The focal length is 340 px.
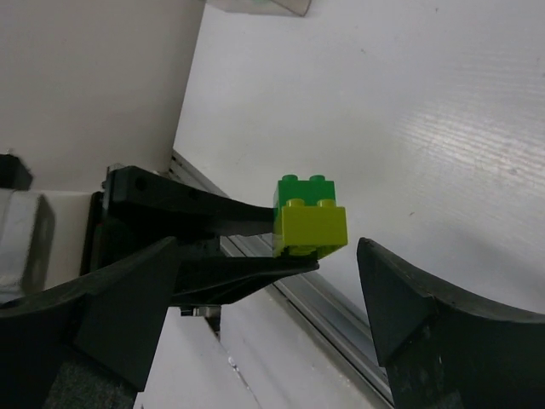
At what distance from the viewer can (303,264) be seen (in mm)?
206

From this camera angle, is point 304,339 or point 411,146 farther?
point 304,339

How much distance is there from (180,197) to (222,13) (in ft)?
1.690

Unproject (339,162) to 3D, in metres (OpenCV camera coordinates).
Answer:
(0.064, -0.043, 0.360)

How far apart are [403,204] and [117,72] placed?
607 millimetres

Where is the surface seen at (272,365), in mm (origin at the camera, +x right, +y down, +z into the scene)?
(-10, 206, 421)

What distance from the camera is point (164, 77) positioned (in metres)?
0.697

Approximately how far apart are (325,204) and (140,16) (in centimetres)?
64.9

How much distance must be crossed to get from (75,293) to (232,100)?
0.494 metres

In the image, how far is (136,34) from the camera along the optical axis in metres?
0.638

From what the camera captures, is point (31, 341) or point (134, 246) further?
point (134, 246)

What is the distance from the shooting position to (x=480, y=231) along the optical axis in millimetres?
249

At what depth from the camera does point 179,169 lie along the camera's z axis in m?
0.709

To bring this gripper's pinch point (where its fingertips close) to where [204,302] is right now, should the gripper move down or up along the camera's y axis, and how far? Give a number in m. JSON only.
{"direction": "down", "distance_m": 0.047}

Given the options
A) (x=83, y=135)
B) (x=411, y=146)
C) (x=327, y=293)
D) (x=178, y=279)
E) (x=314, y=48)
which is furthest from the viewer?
(x=83, y=135)

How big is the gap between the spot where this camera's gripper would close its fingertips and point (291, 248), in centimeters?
2.7

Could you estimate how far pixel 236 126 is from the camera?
528 millimetres

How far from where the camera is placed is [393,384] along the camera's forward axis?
3.93 inches

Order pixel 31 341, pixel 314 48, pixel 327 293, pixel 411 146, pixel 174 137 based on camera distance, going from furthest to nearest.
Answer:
pixel 174 137, pixel 314 48, pixel 327 293, pixel 411 146, pixel 31 341

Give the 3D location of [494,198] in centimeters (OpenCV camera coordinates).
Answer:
(15.7, -0.2, 24.3)

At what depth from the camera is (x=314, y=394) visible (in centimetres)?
36.3

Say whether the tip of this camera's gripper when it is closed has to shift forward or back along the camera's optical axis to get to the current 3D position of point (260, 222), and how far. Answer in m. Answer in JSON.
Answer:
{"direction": "forward", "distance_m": 0.062}

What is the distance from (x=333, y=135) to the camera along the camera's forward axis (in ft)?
1.211

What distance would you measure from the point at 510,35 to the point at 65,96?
0.683 meters

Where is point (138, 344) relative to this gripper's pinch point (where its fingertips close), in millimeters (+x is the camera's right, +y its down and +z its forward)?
(-40, 27, -43)

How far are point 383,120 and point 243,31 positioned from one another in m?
0.322
